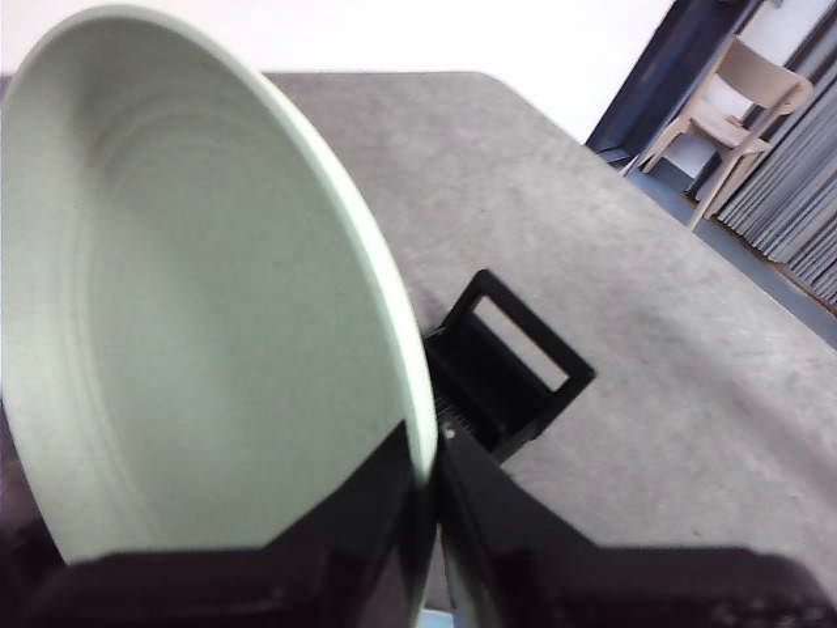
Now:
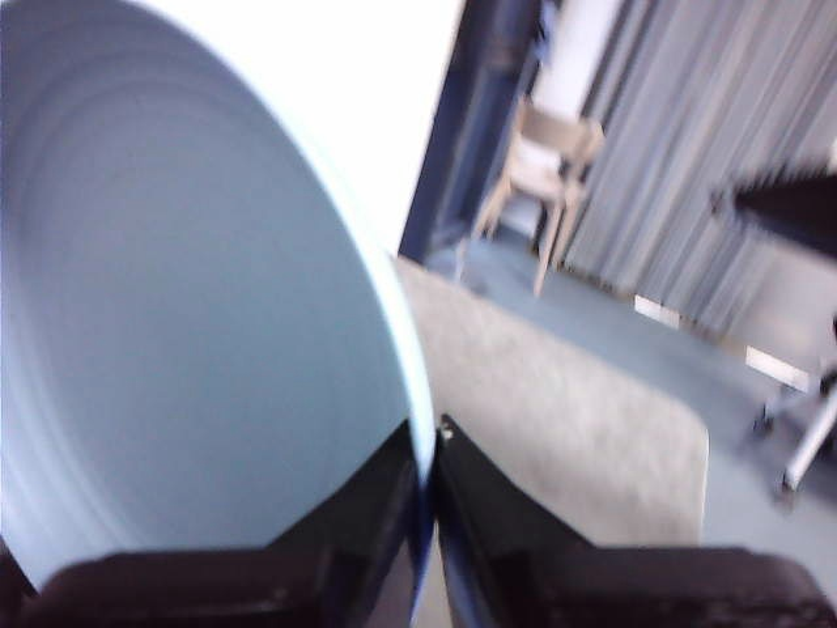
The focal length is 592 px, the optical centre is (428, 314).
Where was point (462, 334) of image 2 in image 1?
[671, 257]
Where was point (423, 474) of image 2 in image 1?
moved
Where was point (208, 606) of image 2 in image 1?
on the gripper
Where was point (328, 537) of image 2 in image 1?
on the gripper
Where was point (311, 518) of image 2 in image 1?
on the gripper
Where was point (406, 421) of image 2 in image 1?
on the gripper
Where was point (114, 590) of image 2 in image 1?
on the gripper
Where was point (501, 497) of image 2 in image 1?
on the gripper
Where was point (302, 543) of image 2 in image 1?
on the gripper
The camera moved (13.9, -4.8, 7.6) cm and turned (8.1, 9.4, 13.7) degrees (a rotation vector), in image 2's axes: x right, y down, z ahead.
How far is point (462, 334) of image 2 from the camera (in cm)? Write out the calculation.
Match in image 1: (671, 257)
Lens distortion: small
With the camera's turn undone = (671, 257) rotated by (-8.1, -9.4, -13.7) degrees = (554, 300)
Parallax in x = 554 - 462 = 92 px
Pixels from centre = 554 - 428 = 126 px
Depth = (focal length × move right - pixels from centre × move ahead) / parallax = (592 × 13.9 - 126 × 7.6) / 92 = (8228.8 - 957.6) / 92 = 7271.2 / 92 = 79.0 cm
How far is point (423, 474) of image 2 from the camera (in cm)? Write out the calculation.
Match in image 1: it moved, so can't triangulate
Depth ≈ 11.7 cm
